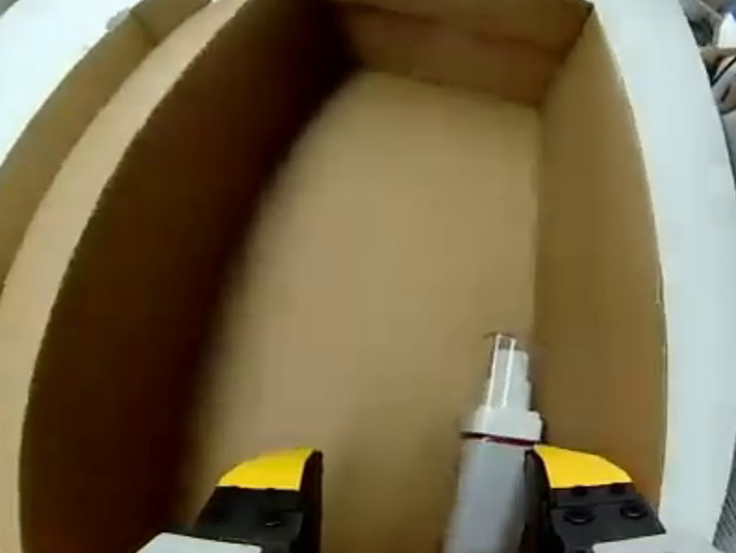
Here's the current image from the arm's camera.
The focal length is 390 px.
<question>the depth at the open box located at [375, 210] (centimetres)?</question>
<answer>Estimated at 18.9 cm.</answer>
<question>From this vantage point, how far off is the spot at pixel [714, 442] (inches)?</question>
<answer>Its depth is about 5.7 in.</answer>
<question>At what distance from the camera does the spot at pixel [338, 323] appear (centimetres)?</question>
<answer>About 16.7 cm from the camera.</answer>
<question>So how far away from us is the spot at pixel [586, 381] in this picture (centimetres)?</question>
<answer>Close to 11.6 cm.</answer>
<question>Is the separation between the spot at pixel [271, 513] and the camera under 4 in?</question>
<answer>Yes</answer>
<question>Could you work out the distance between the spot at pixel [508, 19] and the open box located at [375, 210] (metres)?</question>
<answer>Looks like 0.129 m.</answer>
